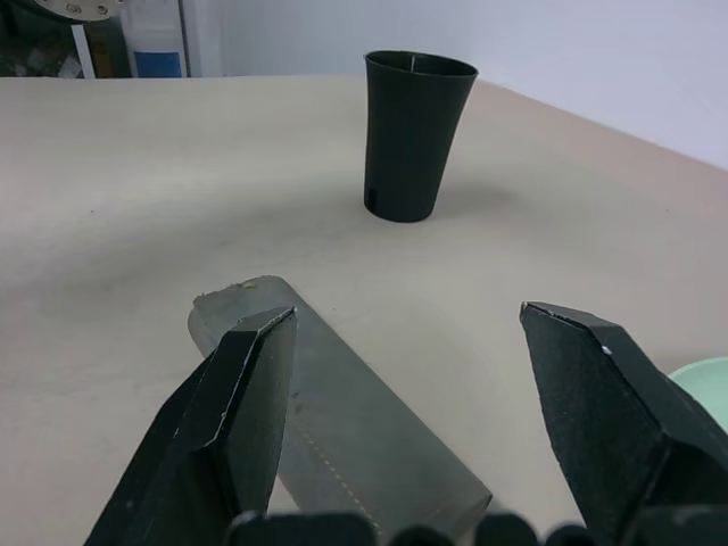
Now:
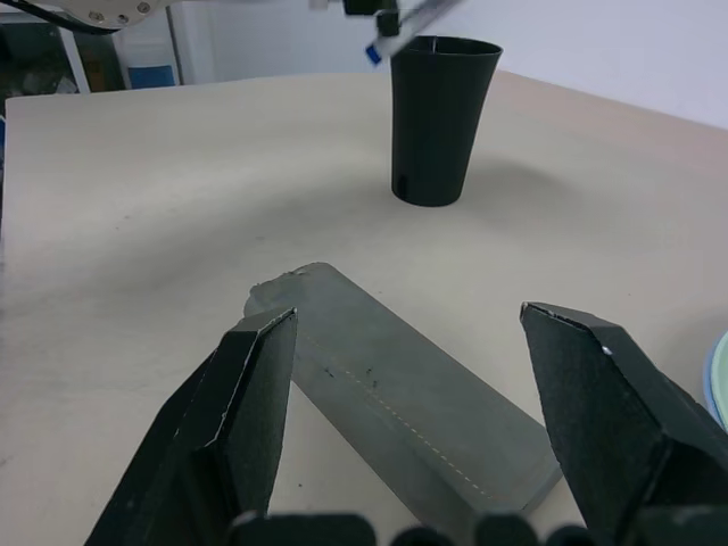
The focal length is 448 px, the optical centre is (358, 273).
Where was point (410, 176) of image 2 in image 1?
[379, 191]
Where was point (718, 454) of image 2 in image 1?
on the gripper
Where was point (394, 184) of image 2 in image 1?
[366, 198]
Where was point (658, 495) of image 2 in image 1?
on the gripper
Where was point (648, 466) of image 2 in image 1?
on the gripper
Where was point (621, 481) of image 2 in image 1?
on the gripper
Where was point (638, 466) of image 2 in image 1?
on the gripper
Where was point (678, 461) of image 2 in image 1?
on the gripper
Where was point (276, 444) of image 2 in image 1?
on the gripper
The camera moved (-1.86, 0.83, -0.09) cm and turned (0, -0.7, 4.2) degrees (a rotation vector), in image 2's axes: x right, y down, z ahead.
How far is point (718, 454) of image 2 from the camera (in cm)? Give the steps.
In image 1: it moves with the camera, so can't triangulate
Estimated depth ≈ 5.3 cm
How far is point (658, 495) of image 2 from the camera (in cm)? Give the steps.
In image 1: it moves with the camera, so can't triangulate
Estimated depth ≈ 5.8 cm
